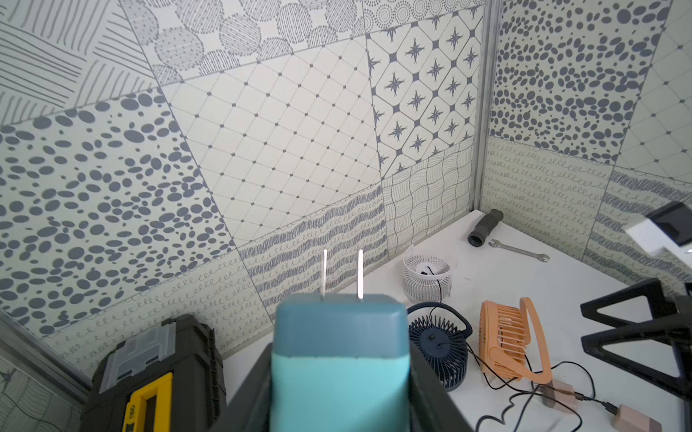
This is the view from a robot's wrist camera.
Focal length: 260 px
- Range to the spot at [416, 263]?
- 0.753 m
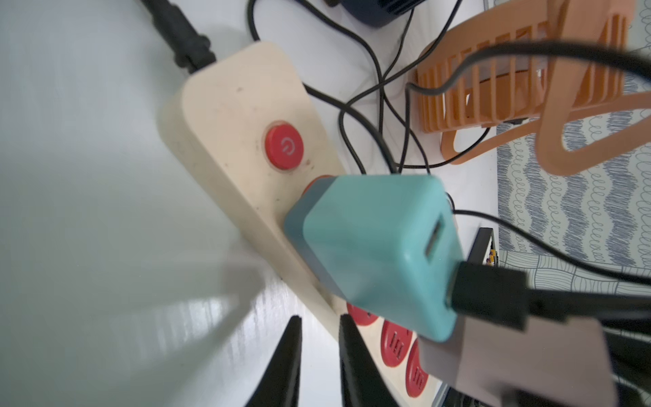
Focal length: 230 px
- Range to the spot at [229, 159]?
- 0.069 m
